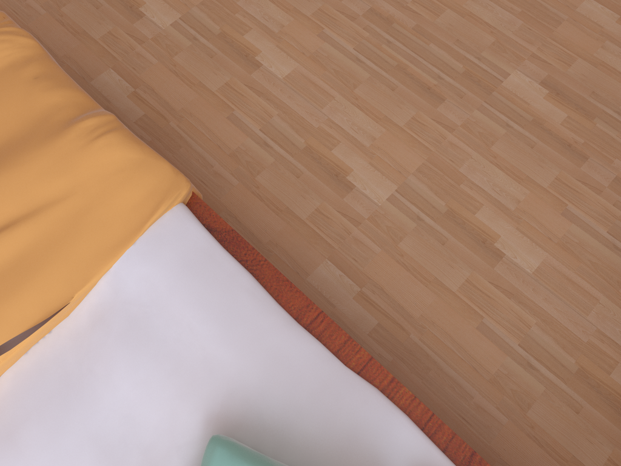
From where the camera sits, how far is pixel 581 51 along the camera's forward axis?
4.93 ft

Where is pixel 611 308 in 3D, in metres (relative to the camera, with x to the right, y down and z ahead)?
(0.68, 0.17, 1.21)

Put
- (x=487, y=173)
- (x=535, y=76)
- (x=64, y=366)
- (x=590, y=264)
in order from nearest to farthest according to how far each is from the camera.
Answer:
(x=64, y=366) → (x=590, y=264) → (x=487, y=173) → (x=535, y=76)

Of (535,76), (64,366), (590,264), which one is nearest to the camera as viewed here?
(64,366)

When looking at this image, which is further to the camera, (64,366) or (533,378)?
(533,378)

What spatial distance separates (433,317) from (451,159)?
0.42 m

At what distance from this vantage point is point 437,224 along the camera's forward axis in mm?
1293

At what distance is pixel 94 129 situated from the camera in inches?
39.0

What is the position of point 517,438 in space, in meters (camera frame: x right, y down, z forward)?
(0.42, 0.42, 1.10)

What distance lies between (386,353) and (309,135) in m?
0.59

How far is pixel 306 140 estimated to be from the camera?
1.39 meters

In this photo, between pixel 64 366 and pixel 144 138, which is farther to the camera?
pixel 144 138

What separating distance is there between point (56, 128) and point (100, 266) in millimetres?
292

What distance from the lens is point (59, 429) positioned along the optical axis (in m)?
0.82

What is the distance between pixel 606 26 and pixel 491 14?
0.32 metres

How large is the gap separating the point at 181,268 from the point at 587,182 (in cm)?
102

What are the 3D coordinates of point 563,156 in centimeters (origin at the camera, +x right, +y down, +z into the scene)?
(64, -19, 137)

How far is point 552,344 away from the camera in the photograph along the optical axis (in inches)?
46.4

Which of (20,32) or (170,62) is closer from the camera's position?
(20,32)

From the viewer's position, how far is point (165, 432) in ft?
2.67

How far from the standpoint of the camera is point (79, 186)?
0.95 meters

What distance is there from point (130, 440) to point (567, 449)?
0.85 metres

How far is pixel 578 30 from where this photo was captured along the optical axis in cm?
153
